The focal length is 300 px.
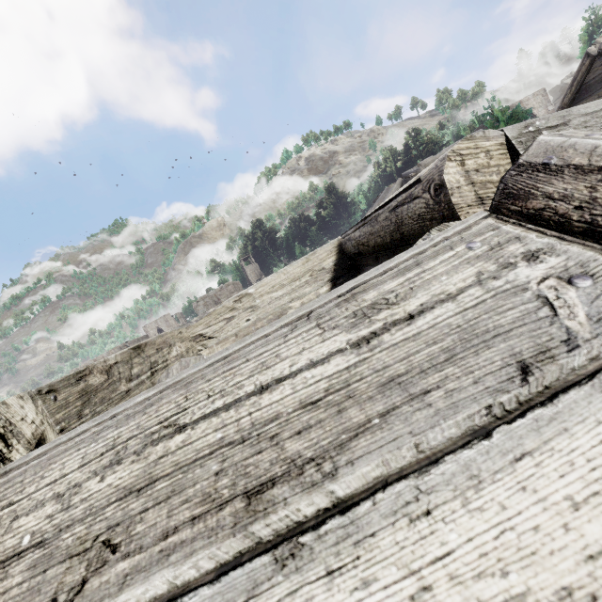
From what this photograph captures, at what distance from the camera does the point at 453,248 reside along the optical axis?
3.18ft

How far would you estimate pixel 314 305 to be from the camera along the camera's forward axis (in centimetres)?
104

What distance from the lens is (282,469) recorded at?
0.65 metres

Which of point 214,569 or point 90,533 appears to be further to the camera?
point 90,533

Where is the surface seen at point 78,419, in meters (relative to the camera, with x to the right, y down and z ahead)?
(-1.17, 0.62, 1.59)

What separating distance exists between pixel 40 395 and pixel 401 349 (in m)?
1.70

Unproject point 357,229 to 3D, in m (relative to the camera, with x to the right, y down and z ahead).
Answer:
(0.50, -0.63, 2.62)

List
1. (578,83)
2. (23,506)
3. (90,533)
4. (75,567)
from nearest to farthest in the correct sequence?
(75,567), (90,533), (23,506), (578,83)

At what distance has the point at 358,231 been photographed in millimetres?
2582

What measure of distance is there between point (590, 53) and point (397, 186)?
12664mm

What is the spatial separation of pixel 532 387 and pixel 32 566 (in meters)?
1.20

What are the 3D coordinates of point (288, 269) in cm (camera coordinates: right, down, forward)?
(-15, -36, 349)

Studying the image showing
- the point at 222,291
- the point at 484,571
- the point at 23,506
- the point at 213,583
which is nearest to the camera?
the point at 484,571

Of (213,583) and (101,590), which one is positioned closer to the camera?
(213,583)

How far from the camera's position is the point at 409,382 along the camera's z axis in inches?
27.0

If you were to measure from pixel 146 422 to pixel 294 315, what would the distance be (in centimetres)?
58

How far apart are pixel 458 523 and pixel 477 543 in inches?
1.2

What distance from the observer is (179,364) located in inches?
45.6

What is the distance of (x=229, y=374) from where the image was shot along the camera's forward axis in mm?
952

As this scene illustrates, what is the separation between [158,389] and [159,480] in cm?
34

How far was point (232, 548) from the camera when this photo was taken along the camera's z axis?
1.90ft

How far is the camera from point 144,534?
0.67m

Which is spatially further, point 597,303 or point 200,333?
point 200,333
